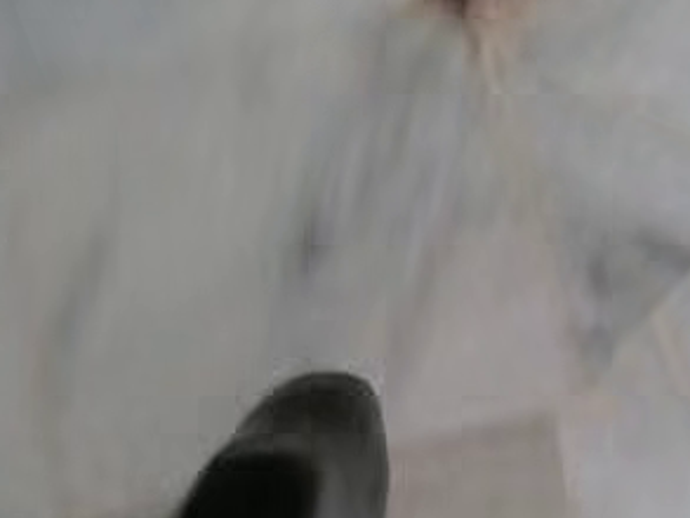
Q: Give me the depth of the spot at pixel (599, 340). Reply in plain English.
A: About 62.9 centimeters from the camera.
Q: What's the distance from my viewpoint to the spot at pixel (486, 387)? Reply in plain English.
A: 63.7 centimeters from the camera.
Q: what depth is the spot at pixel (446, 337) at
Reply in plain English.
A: Approximately 65.3 centimeters.
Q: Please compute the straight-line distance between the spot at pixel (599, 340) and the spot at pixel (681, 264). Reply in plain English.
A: approx 7.7 centimeters
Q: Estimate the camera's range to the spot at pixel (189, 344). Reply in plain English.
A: It's about 69.4 centimeters away.
